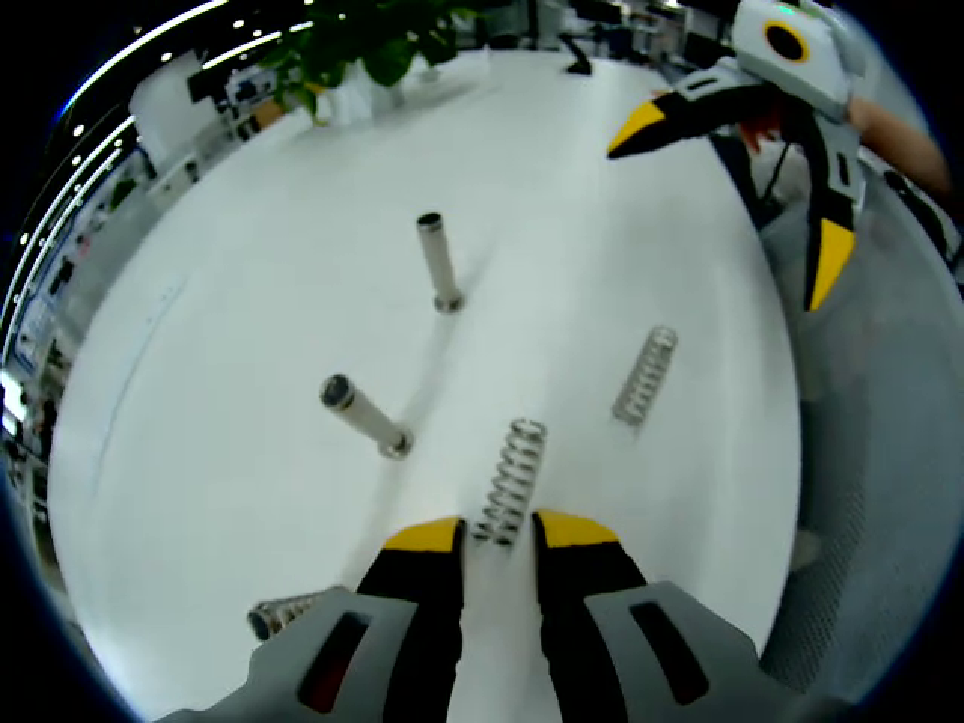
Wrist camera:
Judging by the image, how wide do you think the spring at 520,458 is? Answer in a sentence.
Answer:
I'd say 1.6 centimetres.
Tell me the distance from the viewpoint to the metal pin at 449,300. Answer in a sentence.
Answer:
It's about 16.7 centimetres away.
